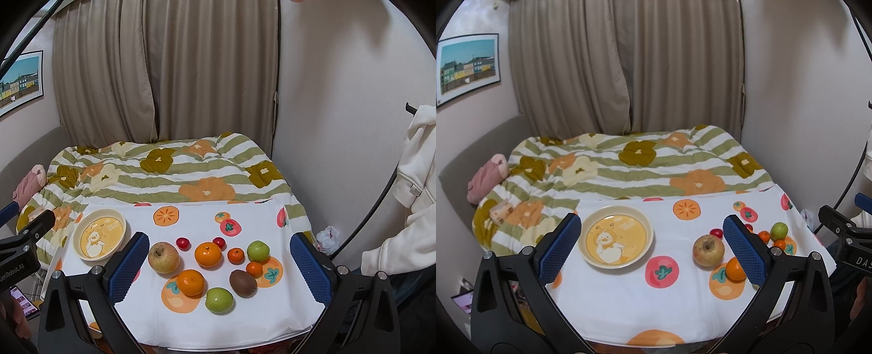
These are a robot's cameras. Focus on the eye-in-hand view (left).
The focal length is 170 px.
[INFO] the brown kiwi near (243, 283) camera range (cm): 29
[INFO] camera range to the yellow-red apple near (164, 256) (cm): 32
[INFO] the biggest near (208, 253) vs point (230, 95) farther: point (230, 95)
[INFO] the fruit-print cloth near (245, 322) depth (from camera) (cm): 25
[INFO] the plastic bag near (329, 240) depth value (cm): 67
